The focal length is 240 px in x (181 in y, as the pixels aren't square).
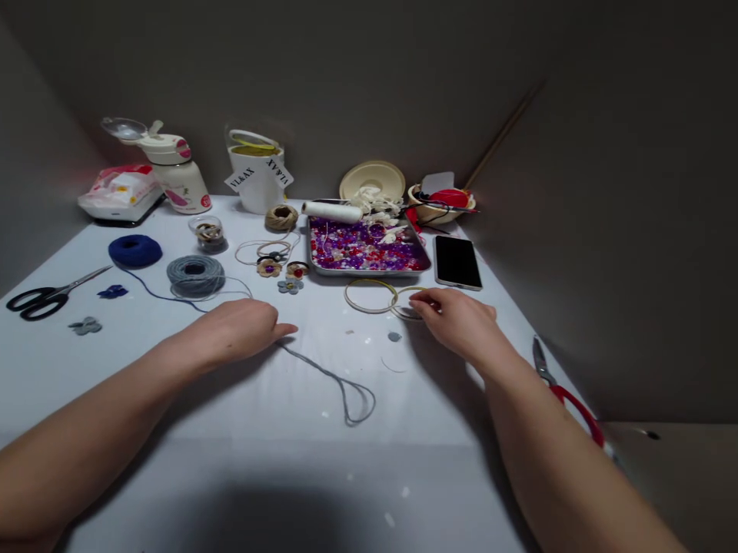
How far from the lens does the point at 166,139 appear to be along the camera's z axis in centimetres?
32.6

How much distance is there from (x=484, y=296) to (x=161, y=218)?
65.6 cm

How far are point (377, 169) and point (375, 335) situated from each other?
448 mm

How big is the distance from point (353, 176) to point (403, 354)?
46.4 cm

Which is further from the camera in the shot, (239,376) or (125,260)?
(125,260)

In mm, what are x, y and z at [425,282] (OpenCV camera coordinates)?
(92, 12, 455)

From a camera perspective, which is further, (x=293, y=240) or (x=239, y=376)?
(x=293, y=240)

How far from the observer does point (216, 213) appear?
0.478 metres

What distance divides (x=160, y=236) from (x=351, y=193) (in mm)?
419

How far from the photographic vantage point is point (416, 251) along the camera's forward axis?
47.0 centimetres

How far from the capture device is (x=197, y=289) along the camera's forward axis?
1.005 feet

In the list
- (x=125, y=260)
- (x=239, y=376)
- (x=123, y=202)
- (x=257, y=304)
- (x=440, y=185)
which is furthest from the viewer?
(x=440, y=185)

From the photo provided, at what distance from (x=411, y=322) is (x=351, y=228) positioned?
262 millimetres

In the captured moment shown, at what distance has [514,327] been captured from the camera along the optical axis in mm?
432

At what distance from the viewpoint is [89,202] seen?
0.330 meters

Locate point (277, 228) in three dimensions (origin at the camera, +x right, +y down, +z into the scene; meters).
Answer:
(-0.180, -0.128, 0.458)

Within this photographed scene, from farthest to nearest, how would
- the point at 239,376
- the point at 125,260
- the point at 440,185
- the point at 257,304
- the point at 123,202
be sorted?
1. the point at 440,185
2. the point at 123,202
3. the point at 125,260
4. the point at 239,376
5. the point at 257,304

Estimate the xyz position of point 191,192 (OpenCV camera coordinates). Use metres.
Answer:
(-0.347, -0.224, 0.413)

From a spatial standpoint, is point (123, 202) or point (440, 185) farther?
point (440, 185)

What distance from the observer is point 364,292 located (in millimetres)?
401

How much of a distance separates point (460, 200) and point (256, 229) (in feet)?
1.365

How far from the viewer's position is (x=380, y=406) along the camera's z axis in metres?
0.291

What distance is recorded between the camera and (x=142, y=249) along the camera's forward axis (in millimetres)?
325
